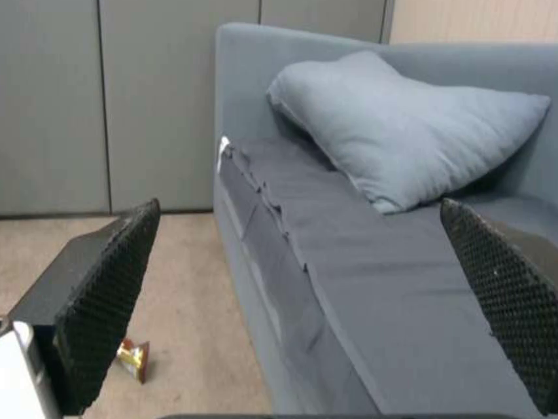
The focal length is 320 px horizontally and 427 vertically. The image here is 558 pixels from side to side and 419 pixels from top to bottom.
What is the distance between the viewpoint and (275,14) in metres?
1.30

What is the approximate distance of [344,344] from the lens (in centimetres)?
33.6

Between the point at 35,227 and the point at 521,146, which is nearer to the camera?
the point at 521,146

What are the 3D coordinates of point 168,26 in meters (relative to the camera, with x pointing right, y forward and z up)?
(-0.425, 1.196, 0.526)

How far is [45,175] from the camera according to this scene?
48.18 inches

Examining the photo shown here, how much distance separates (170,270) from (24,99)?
0.75m

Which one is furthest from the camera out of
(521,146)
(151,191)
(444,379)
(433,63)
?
(151,191)

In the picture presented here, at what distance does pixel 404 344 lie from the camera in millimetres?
312

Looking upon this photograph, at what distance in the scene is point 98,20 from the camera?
44.21 inches

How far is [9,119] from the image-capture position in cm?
113.2

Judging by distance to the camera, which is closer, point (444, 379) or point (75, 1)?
point (444, 379)

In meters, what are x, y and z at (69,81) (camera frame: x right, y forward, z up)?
(-0.783, 1.152, 0.357)

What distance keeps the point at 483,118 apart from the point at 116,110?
48.36 inches

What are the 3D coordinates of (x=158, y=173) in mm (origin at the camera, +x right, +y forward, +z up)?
(-520, 1353, 116)

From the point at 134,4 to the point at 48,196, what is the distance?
0.67 meters

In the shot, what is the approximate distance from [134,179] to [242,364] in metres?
0.88

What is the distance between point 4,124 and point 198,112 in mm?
701

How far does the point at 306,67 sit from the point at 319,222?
0.61 m

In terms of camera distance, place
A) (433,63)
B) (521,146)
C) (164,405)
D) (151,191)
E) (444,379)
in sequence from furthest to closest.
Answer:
(151,191) > (433,63) > (521,146) > (164,405) > (444,379)

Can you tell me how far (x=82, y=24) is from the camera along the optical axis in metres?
1.11

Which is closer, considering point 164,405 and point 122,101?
point 164,405

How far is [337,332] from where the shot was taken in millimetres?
351

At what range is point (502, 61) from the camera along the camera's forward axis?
2.795 feet
